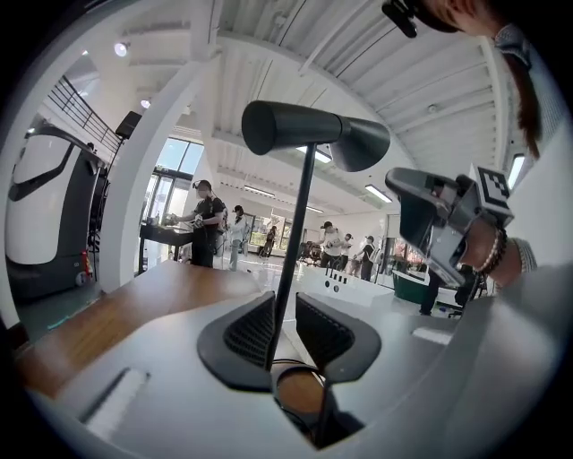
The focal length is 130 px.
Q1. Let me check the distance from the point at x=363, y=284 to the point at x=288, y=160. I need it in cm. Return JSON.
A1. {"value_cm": 286.7}

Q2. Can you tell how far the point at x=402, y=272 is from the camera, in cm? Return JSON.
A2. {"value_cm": 372.4}

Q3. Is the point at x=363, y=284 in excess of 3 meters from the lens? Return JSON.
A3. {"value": false}

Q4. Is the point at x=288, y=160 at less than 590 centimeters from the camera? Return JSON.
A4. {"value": true}

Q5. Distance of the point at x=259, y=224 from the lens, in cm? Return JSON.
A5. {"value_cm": 616.6}

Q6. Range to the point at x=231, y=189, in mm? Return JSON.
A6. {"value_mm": 5921}

